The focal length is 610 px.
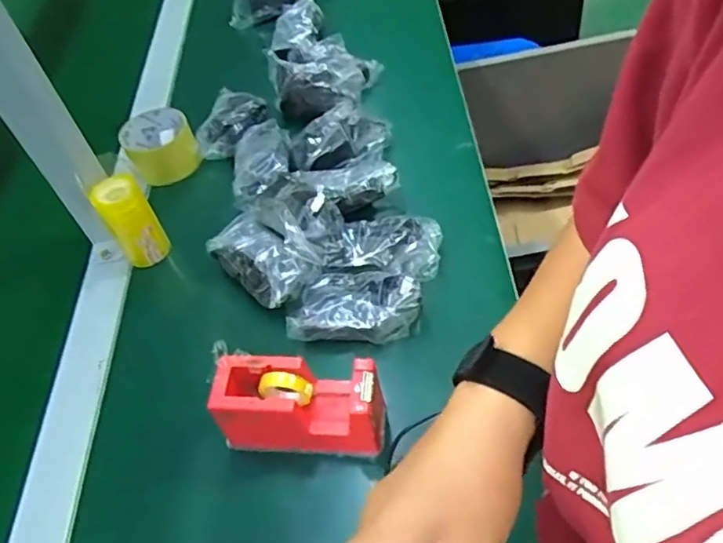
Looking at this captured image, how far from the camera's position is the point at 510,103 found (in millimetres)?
1035

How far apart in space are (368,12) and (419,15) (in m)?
0.165

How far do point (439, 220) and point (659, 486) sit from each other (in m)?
0.451

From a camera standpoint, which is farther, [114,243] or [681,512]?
[114,243]

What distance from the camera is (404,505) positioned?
281 mm

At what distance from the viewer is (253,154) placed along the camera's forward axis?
70.2 centimetres

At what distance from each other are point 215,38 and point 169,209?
0.407m

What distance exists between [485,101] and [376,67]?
11.03 inches

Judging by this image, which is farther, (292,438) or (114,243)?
(114,243)

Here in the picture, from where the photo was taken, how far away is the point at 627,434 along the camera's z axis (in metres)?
0.210

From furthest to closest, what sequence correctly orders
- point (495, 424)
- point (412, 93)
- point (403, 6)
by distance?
point (412, 93) → point (403, 6) → point (495, 424)

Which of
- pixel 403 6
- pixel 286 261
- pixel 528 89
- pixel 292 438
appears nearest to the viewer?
pixel 292 438

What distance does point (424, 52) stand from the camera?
1.363 meters

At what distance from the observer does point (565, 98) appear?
1055 mm

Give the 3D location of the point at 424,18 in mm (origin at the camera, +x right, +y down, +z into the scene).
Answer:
(135, -539, 1305)

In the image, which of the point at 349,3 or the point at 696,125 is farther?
the point at 349,3

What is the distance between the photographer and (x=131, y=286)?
67.9 cm

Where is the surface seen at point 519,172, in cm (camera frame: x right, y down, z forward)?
(27.3, -17.1, 105.7)

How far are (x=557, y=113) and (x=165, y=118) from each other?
665 mm

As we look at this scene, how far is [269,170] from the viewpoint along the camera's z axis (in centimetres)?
67.9

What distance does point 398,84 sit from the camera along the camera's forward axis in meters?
1.366

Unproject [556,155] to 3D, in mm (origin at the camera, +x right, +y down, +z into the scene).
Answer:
(356, -212, 1120)

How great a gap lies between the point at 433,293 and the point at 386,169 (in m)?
0.150
